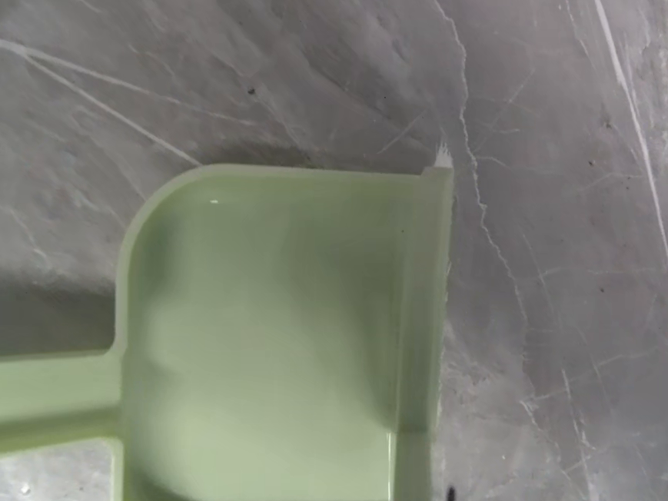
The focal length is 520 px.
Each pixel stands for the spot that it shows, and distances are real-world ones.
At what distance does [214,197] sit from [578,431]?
0.665ft

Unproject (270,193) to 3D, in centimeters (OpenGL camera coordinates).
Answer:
(-1.9, 1.8, -17.5)

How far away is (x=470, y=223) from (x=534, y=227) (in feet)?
0.120

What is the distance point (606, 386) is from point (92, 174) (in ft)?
0.803

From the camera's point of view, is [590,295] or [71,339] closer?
[71,339]

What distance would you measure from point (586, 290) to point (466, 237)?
0.079 meters

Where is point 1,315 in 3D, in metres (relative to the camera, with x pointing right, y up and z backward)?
(-0.090, -0.017, -0.156)

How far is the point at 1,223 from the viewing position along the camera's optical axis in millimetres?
156

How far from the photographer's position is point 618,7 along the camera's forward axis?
0.247 metres

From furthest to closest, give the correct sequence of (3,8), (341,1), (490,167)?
(490,167), (341,1), (3,8)

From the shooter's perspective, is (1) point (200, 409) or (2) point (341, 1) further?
(2) point (341, 1)

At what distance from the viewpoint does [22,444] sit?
148 millimetres

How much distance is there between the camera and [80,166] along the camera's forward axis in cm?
16.2

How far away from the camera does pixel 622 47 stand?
0.816 feet

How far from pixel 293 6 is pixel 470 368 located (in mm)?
151

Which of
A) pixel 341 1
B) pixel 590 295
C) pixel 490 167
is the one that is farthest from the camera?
pixel 590 295

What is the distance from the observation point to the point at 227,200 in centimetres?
17.1

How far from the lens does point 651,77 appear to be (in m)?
0.258

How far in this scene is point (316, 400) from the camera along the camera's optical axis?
185 mm

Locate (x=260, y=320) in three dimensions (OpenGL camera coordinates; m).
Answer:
(-0.023, -0.022, -0.176)

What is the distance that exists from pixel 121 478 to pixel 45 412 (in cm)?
2.9

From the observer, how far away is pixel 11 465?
15.8 centimetres
